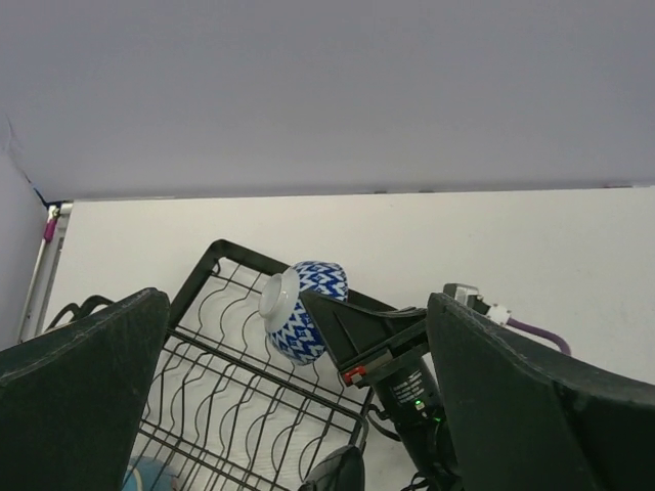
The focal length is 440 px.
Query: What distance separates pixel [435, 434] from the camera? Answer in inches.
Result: Pixel [435, 434] sits about 15.2 in away.
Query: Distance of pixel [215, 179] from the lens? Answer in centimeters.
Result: The depth is 72.4 cm.
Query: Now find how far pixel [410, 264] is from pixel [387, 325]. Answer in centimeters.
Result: I'd say 31.4 cm.
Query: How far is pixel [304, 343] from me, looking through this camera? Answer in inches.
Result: 17.0 in.
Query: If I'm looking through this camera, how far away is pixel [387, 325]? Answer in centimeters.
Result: 41.2 cm.
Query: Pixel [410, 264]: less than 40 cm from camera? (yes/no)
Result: No
